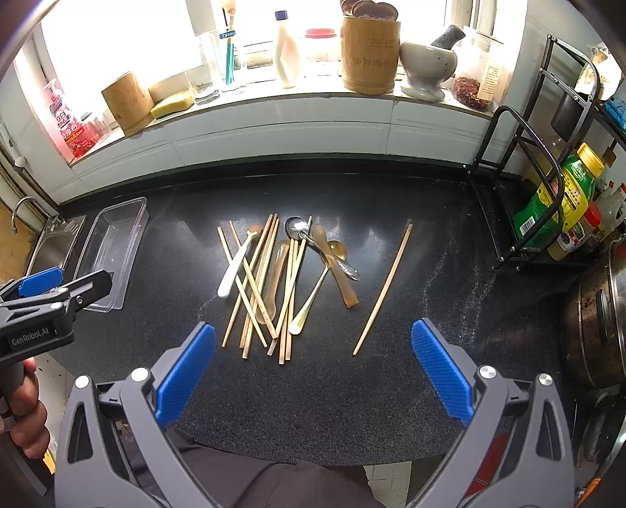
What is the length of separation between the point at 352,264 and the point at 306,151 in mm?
246

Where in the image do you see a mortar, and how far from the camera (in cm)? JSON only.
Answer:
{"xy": [428, 66], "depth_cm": 25.6}

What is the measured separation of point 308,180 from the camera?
466mm

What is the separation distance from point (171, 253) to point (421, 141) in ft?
1.743

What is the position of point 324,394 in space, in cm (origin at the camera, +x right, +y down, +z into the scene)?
(1.4, 18.4, 28.4)

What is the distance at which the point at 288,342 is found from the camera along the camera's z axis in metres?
0.316

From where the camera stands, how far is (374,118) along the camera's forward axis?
368 mm

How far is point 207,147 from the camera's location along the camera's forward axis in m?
0.432

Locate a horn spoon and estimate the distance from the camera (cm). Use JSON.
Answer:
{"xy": [340, 273], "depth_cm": 35.7}

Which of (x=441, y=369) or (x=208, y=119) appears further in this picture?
(x=208, y=119)

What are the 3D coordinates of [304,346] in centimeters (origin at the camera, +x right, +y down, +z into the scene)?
(-1.3, 12.5, 31.7)

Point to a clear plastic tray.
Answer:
(129, 222)

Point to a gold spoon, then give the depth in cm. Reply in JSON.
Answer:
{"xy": [313, 296], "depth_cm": 34.9}

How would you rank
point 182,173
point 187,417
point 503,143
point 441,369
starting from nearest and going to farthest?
point 441,369
point 187,417
point 503,143
point 182,173

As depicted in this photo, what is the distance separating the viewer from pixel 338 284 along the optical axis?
0.356 meters

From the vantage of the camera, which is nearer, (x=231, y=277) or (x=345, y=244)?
(x=231, y=277)

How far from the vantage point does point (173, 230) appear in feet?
1.422

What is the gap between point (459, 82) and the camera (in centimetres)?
30.1

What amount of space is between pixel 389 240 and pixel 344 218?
87 millimetres

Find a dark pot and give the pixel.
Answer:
[594,312]

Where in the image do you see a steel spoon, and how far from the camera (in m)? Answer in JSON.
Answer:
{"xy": [297, 229], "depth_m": 0.408}

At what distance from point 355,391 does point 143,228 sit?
527mm

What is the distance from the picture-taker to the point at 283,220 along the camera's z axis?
1.385 ft
